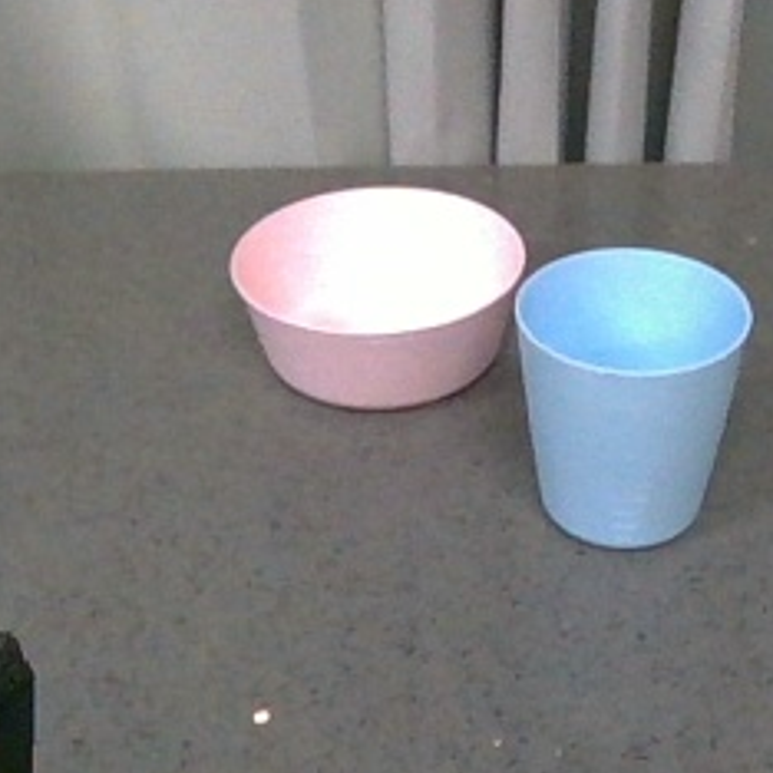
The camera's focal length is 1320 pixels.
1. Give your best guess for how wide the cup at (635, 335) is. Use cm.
roughly 6.5 cm
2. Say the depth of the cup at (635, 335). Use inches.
The camera is 18.3 in from the cup at (635, 335).
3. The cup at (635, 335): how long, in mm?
It's about 102 mm long.
